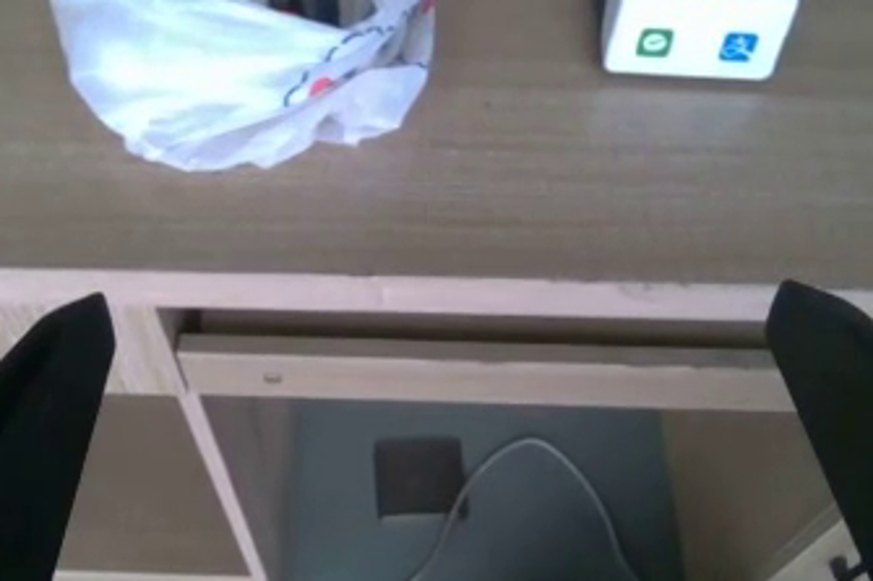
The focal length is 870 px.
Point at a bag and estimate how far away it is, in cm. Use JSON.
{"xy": [220, 79], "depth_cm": 40.6}
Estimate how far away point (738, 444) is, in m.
0.89
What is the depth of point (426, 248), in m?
0.42
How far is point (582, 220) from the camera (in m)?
0.43
